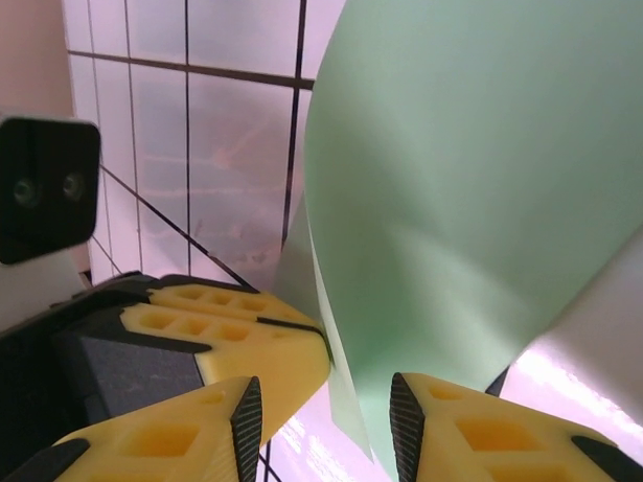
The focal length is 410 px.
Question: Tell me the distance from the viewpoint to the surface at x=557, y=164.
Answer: ~0.092 m

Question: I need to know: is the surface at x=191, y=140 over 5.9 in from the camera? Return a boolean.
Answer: true

